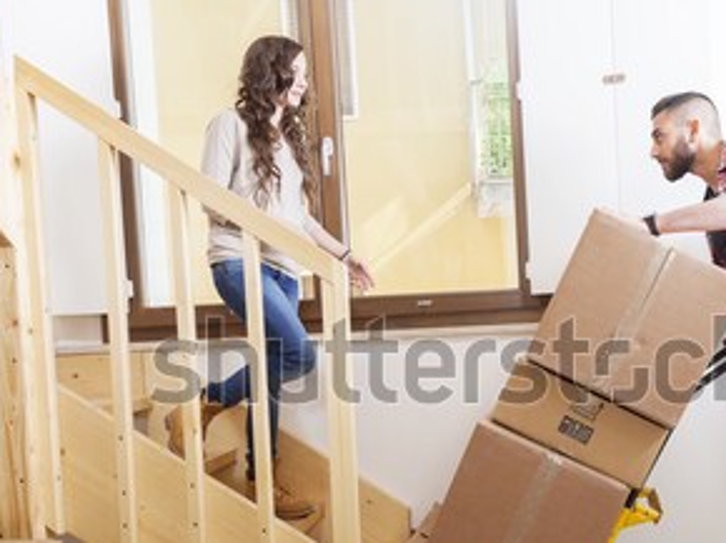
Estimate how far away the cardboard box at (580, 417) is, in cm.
191.4
